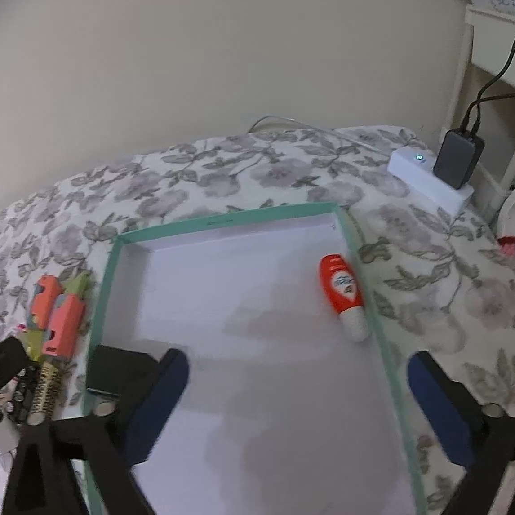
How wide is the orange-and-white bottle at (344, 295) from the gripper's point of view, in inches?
That'd be about 1.0in.
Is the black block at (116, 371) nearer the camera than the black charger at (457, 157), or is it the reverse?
It looks like the black block is nearer.
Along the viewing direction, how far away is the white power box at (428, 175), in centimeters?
The white power box at (428, 175) sits about 29.6cm away.
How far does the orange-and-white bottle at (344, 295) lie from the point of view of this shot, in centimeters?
That's 20.9cm.
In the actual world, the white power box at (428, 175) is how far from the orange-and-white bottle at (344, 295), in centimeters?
20.3cm or so.
